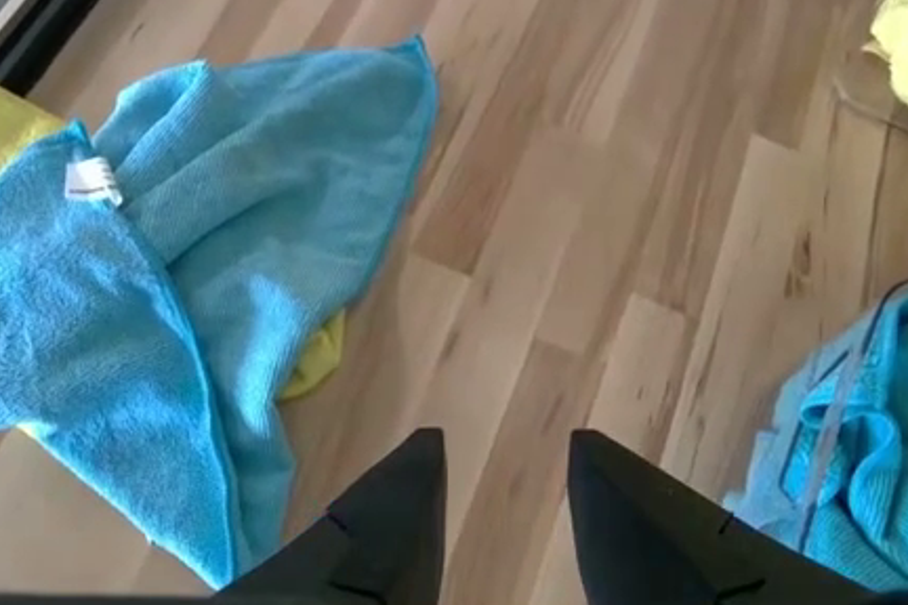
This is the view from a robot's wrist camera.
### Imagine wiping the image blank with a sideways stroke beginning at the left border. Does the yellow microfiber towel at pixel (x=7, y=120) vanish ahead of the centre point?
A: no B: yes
B: yes

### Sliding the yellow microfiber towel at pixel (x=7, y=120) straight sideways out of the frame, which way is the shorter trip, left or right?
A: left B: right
A: left

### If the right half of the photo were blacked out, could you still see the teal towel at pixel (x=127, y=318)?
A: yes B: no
A: yes

